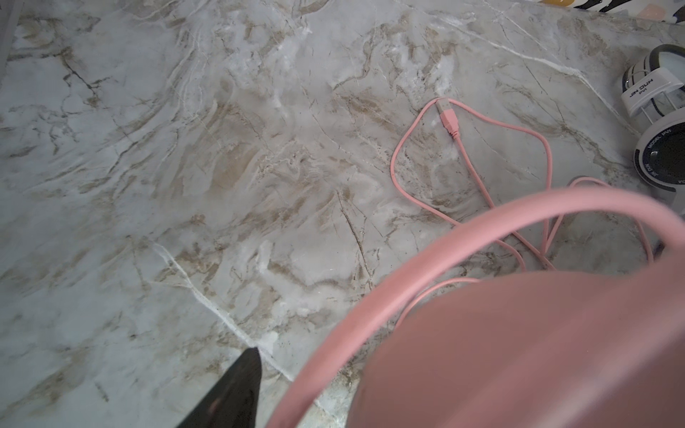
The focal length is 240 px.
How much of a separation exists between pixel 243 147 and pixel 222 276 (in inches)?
4.90

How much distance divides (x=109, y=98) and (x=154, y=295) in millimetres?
194

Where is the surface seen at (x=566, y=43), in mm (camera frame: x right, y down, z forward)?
(341, -255, 361)

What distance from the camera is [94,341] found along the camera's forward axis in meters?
0.201

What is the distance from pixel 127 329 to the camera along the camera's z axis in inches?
8.11

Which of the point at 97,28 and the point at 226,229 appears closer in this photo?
the point at 226,229

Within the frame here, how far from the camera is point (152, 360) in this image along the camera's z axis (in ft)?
0.669

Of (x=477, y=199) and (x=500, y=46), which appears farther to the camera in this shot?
(x=500, y=46)

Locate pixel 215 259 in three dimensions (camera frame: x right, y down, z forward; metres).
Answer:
(-0.116, 0.031, 0.227)

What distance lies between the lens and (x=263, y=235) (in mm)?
238

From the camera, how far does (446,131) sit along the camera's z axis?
29.6 cm

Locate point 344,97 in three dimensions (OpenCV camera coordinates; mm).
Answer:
(8, -141, 284)

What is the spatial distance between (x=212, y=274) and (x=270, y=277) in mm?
53

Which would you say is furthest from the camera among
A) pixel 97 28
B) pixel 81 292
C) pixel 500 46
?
pixel 500 46

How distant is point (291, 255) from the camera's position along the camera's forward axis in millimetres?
238

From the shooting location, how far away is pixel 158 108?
0.249 meters

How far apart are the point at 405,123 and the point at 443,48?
0.425 ft

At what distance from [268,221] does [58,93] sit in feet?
0.781

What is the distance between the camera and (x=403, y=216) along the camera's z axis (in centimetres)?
26.4

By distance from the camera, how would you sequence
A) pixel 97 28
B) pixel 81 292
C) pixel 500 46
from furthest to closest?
pixel 500 46 → pixel 97 28 → pixel 81 292

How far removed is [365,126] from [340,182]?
0.073m

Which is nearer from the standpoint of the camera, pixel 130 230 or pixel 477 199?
pixel 130 230

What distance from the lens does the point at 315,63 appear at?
0.289 meters
